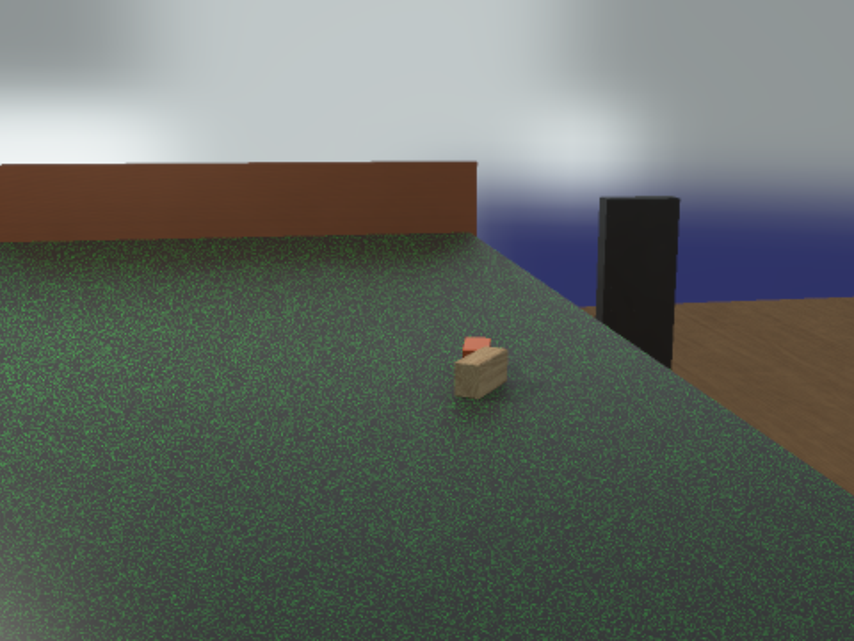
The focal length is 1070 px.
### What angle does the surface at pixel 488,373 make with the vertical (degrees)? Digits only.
1

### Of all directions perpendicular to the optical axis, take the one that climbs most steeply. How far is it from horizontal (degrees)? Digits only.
77

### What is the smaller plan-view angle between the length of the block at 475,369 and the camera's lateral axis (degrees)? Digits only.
63

